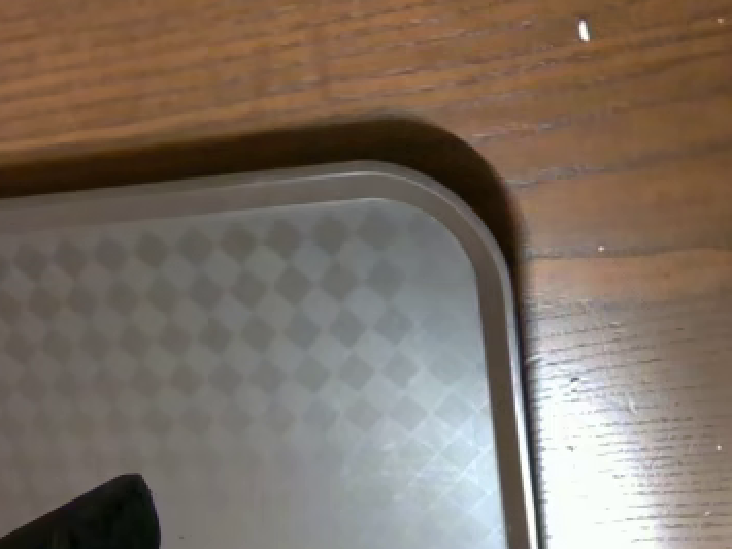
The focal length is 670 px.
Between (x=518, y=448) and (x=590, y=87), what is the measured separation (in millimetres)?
132

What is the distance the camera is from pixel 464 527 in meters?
0.262

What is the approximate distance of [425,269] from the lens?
0.236 m

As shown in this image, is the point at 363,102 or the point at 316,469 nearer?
the point at 363,102

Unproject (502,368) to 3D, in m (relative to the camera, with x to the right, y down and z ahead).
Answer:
(0.050, 0.034, 0.238)

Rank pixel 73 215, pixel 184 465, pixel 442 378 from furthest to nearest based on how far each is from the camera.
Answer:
pixel 184 465 → pixel 73 215 → pixel 442 378

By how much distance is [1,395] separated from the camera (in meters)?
0.309

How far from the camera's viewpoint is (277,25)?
23.1cm

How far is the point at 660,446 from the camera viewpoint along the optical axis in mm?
233

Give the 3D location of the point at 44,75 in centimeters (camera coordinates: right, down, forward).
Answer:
(-11.4, -7.2, 26.2)

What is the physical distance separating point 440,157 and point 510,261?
0.043m

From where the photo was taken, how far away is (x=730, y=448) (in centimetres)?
22.5

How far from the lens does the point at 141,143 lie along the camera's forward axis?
25.8 centimetres

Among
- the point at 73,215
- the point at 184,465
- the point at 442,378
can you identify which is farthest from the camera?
the point at 184,465

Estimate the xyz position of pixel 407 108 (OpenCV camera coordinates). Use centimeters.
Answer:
(1.5, -5.5, 22.5)

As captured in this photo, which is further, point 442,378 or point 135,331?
point 135,331

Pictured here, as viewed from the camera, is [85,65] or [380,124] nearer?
[380,124]

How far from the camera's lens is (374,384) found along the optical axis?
256 mm

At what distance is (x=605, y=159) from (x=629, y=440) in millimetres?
104

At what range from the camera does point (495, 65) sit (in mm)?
213

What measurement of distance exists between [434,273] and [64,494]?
0.200 metres

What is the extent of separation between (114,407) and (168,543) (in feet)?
0.220

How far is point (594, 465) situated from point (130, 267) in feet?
0.631
